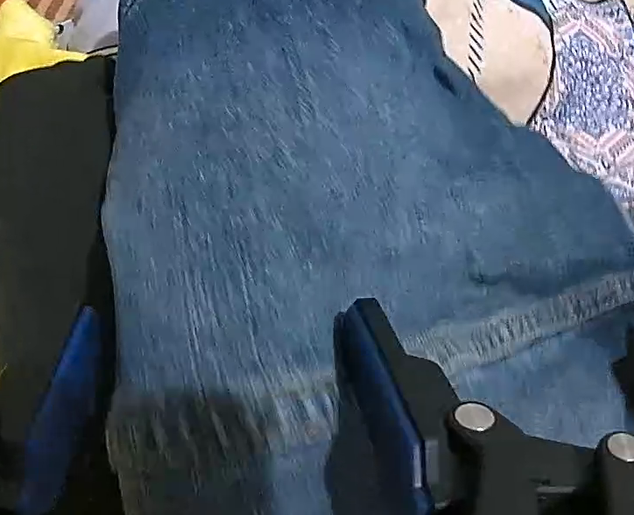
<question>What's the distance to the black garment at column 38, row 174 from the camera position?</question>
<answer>0.152 m</answer>
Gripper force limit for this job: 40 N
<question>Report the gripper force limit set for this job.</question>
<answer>The gripper force limit for this job is 40 N.</answer>
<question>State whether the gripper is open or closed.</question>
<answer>It is open</answer>
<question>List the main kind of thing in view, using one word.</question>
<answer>Fabric</answer>
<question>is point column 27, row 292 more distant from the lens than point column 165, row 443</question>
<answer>yes</answer>
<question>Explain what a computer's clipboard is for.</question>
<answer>A clipboard temporarily holds copied or cut data so that it can be pasted elsewhere.</answer>
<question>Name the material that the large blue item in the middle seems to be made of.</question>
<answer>Blue denim</answer>
